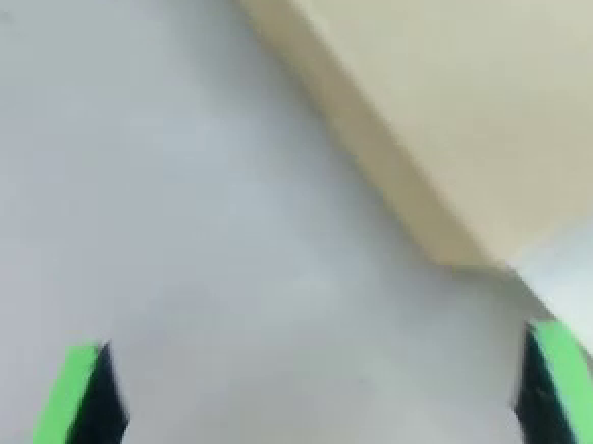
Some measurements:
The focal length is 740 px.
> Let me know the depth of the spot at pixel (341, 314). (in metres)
Approximately 0.383 m.
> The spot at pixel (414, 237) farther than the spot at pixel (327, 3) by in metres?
Approximately 0.106 m.
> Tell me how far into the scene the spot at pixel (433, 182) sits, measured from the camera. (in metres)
Approximately 0.281 m.
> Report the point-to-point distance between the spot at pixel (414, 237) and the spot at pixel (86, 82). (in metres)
Approximately 0.189 m.
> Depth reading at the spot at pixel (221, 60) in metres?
Approximately 0.379 m.
